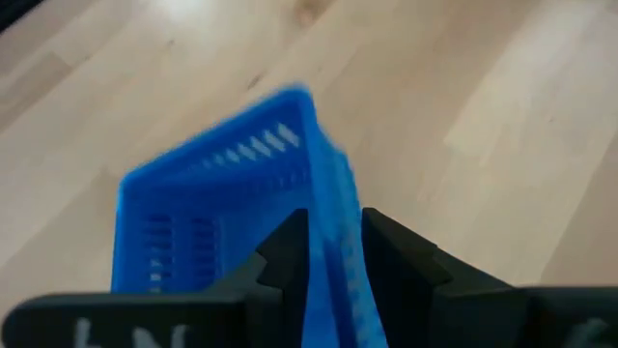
Query: What's the approach-axis offset to the blue basket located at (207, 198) from the fingertips (cm)?
Result: 7.7
Query: Does the blue basket lie on the left-hand or right-hand side of the gripper?
Result: left
